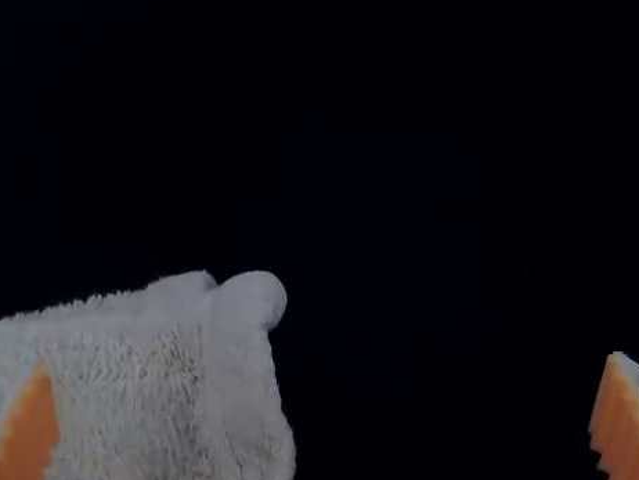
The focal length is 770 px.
Tell me the distance from the viewpoint to the surface at (104, 472). (in centimeters)
14.2 cm
If I'm looking through this camera, how far away is the surface at (158, 418)? (in centimeters)
14.5 cm
How far into the scene is the surface at (121, 347), counting from the camera? (in centimeters)
15.3 cm
If you measured straight from the surface at (104, 472) to the surface at (15, 334) with a ruler, what would you get? (in centimeters)
4.0 cm
Camera distance of the surface at (137, 361)? (in centimeters)
15.1 cm
How far is it from the surface at (121, 347) over to the surface at (158, 418)? (in centimeters)
1.8 cm
How much distance separates the camera from the surface at (161, 324)? (in centimeters)
15.3 cm
Give me the direct distance from the surface at (161, 324) to the surface at (133, 441). (in centimeters)
2.5 cm
